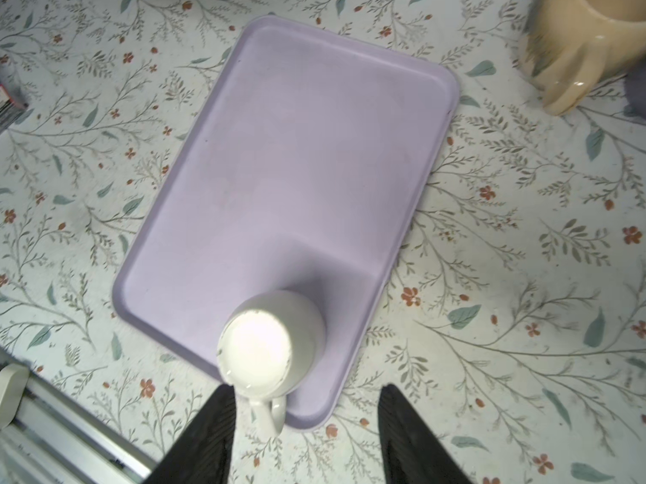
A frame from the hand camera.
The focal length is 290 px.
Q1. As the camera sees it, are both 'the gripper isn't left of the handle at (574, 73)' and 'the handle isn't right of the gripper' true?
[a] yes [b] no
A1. b

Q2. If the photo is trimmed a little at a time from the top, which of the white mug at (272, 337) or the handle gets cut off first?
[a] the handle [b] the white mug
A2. a

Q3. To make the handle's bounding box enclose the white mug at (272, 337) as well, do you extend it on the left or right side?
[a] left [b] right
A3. a

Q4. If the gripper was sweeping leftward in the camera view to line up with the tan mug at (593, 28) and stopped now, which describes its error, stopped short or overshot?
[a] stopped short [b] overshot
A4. b

